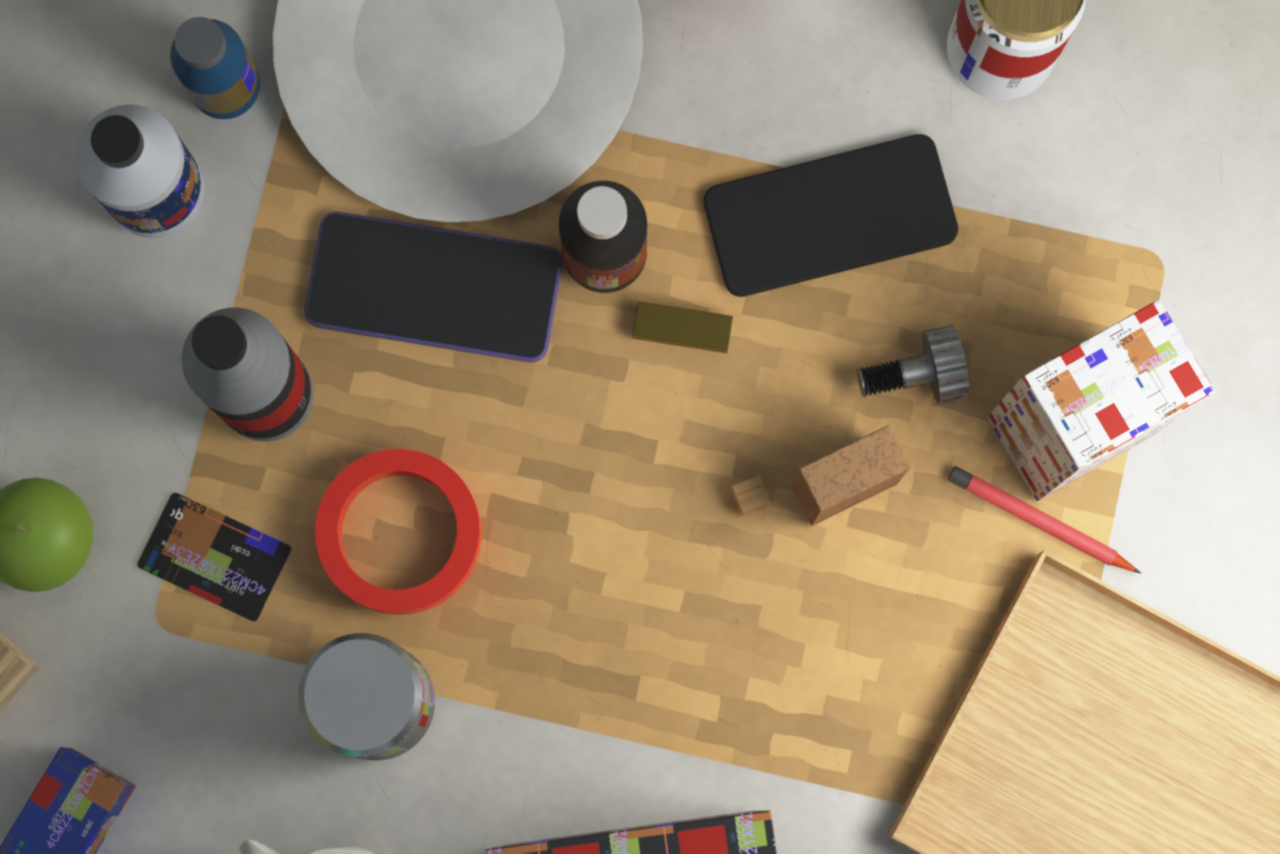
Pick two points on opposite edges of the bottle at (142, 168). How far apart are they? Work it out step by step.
Physical size: about 6.4 cm
Opposite edges: (99, 202), (181, 140)
Size in pixels = sqrt((181 - 99)^2 + (202 - 140)^2) = 103 px
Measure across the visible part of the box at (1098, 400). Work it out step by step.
Physical size: about 6.6 cm
Opposite edges: (1070, 350), (1126, 449)
Size in pixels = sqrt((1126 - 1070)^2 + (449 - 350)^2) = 114 px
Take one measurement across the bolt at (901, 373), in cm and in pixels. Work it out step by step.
Physical size: about 6.9 cm
Opposite edges: (858, 383), (965, 360)
Size in pixels = sqrt((965 - 858)^2 + (383 - 360)^2) = 109 px
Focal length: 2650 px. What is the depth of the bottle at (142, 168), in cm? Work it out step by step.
Depth = focal length * physical size / size in pixels = 2650 * 6.4 / 103 = 164.7 cm
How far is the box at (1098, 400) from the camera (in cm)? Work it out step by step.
Depth = focal length * physical size / size in pixels = 2650 * 6.6 / 114 = 153.4 cm
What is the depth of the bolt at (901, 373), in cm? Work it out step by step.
Depth = focal length * physical size / size in pixels = 2650 * 6.9 / 109 = 167.8 cm
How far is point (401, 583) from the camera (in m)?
1.698
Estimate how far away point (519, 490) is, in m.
1.707
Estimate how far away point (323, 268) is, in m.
1.719
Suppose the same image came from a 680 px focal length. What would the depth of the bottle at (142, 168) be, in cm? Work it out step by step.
Depth = focal length * physical size / size in pixels = 680 * 6.4 / 103 = 42.3 cm
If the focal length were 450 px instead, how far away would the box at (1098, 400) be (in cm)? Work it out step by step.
Depth = focal length * physical size / size in pixels = 450 * 6.6 / 114 = 26.1 cm
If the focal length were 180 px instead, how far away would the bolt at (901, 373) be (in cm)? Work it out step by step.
Depth = focal length * physical size / size in pixels = 180 * 6.9 / 109 = 11.4 cm
